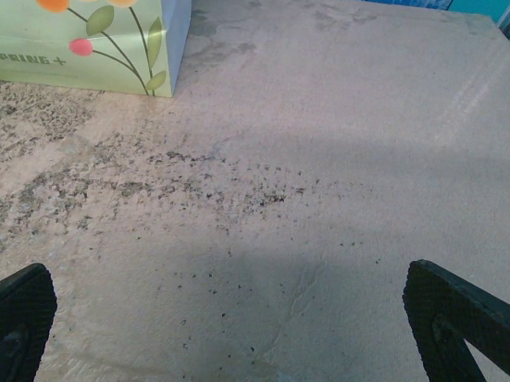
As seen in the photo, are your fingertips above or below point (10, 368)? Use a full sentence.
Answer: In the photo, the fingertips are above point (10, 368).
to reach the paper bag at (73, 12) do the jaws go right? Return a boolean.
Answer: false
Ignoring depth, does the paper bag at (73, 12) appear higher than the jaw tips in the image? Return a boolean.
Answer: True.
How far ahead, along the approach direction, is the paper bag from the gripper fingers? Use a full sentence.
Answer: The approach depth from the fingertips to the paper bag is about 14.4 cm.
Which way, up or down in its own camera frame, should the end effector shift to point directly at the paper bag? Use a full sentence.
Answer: In my own camera frame, to point at the paper bag I have to go up.
